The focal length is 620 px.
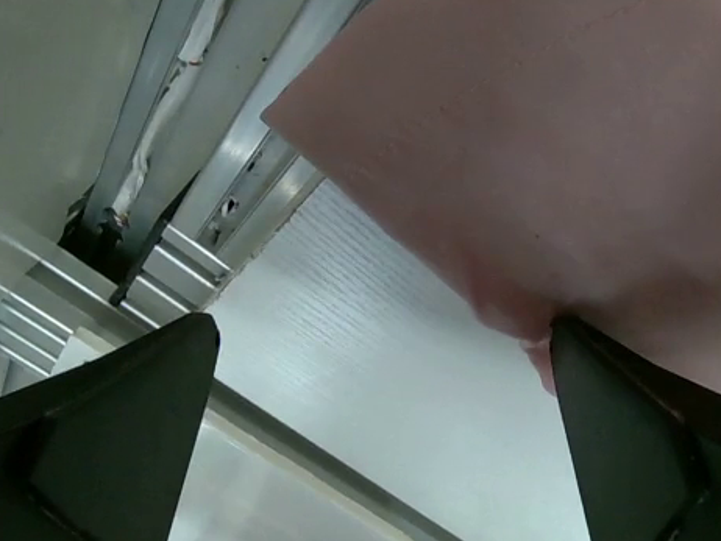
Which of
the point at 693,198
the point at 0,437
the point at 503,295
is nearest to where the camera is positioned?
the point at 0,437

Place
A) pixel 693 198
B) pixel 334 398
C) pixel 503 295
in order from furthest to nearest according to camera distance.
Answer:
1. pixel 334 398
2. pixel 503 295
3. pixel 693 198

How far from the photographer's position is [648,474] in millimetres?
89

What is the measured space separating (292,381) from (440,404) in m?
0.059

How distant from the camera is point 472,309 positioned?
0.509ft

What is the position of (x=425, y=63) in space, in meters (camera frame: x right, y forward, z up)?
(0.012, 0.111, 0.038)

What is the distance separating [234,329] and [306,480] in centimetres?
10.5

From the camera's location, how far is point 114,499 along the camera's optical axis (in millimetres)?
105

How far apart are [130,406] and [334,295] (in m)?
0.079

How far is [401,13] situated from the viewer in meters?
0.105

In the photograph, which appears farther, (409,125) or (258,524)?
(258,524)

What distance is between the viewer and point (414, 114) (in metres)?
0.119

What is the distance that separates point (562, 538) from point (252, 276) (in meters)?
0.163

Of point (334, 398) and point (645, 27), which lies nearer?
point (645, 27)

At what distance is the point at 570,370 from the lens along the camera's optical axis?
13.3 centimetres

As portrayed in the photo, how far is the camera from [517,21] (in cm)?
9.9

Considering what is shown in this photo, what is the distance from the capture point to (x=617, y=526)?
0.104m

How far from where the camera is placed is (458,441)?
0.214 meters

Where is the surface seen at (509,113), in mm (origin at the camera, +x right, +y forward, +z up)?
(28, 112, 29)

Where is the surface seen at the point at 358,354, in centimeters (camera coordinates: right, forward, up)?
(0.0, 19.8, -2.7)

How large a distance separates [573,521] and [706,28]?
0.626 feet

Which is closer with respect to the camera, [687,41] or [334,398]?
[687,41]

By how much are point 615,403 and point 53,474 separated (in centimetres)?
8.8
